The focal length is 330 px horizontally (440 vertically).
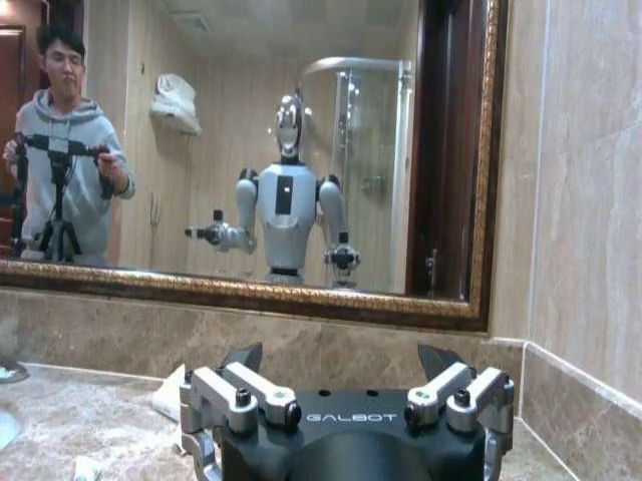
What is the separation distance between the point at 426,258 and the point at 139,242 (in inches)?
65.41

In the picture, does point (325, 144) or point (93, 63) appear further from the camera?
point (325, 144)

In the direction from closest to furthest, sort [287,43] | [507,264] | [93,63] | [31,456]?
1. [31,456]
2. [507,264]
3. [93,63]
4. [287,43]

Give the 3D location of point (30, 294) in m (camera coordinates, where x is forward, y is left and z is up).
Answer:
(0.753, 0.681, -0.080)

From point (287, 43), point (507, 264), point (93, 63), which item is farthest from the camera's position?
point (287, 43)

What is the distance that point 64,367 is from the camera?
29.49 inches

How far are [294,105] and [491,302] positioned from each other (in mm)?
947

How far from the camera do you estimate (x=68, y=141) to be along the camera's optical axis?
142.2cm

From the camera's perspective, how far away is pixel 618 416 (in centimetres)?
44.0

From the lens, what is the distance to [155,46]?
6.566 feet

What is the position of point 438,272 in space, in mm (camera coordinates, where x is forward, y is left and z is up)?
(1384, -488, -77)

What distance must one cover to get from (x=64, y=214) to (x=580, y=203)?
1.794 meters

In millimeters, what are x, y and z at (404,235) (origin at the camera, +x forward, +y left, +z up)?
(1508, -373, 41)

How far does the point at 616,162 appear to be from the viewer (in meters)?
0.491

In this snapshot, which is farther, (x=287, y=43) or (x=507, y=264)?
(x=287, y=43)

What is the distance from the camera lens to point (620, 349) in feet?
1.498

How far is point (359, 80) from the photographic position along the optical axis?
2.067 m

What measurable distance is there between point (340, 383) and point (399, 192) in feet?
3.181

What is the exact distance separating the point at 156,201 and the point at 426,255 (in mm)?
1689

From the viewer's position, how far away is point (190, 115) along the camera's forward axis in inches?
84.76

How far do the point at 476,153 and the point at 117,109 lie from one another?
186.5cm

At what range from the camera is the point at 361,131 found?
2311mm

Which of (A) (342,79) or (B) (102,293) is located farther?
(A) (342,79)
